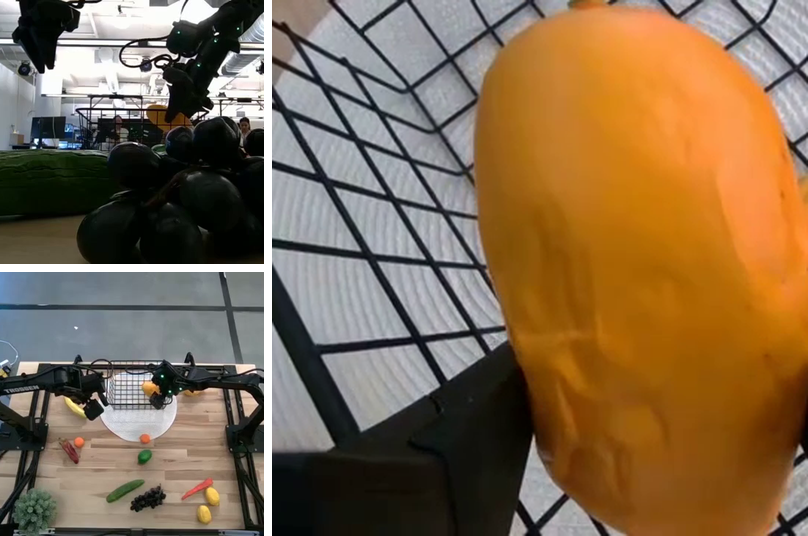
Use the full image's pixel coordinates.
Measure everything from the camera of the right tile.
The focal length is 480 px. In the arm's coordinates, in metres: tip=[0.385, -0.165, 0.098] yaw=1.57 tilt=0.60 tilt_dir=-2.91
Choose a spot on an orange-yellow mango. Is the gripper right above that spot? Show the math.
Orange-yellow mango: at (646, 268)
Spot straight below the gripper: (658, 351)
Offset right in the image ≈ 0.001 m
Offset up in the image ≈ 0.010 m
Image right, in the arm's axes = (cos(yaw), sin(yaw)) = (cos(1.57), sin(1.57)) = (0.001, 1.000)
Image up, in the arm's axes = (-sin(yaw), cos(yaw)) = (-1.000, 0.001)
Move = offset right * image right + offset up * image up = 0.001 * (0.001, 1.000) + 0.010 * (-1.000, 0.001) = (-0.010, 0.001) m
New position = tip + move = (0.385, -0.165) + (-0.010, 0.001) = (0.375, -0.164) m
Length of the move = sqrt((-0.010)^2 + 0.001^2) = 0.010 m
Lined up (within 0.02 m)? 0.010 < 0.02, so yes
